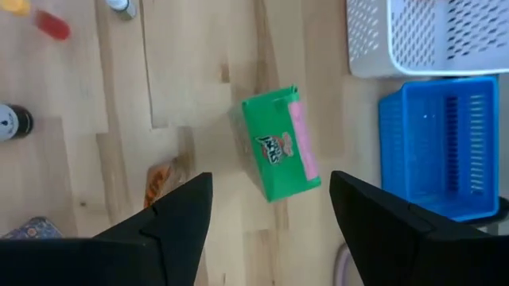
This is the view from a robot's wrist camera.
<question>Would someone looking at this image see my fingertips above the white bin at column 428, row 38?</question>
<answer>no</answer>
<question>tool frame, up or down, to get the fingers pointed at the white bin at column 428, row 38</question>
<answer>up</answer>
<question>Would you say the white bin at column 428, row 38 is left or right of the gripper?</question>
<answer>right</answer>
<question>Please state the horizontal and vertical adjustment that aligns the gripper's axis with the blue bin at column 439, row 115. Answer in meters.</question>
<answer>0.23 to the right, then 0.03 down</answer>
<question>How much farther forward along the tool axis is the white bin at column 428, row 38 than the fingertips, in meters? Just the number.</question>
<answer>0.24</answer>
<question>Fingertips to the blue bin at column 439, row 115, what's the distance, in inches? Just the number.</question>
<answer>13</answer>
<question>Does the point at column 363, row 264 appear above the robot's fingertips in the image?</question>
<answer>no</answer>
